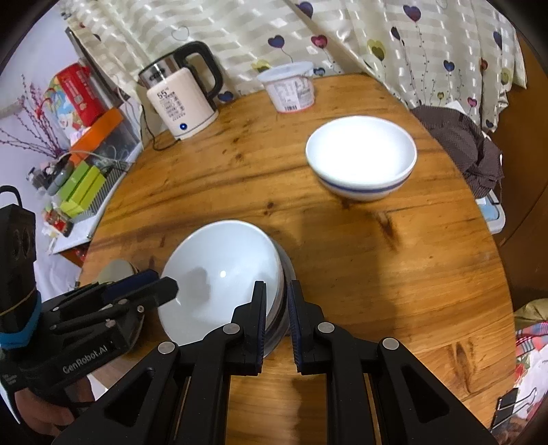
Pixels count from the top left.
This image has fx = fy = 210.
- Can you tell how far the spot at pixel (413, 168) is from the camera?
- about 21.6 cm
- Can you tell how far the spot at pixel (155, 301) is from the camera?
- about 13.1 cm
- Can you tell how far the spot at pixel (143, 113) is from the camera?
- about 52.0 cm
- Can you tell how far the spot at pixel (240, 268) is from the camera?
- about 17.0 cm
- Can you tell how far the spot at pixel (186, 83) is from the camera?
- about 38.5 cm
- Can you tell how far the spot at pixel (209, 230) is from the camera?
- about 17.2 cm
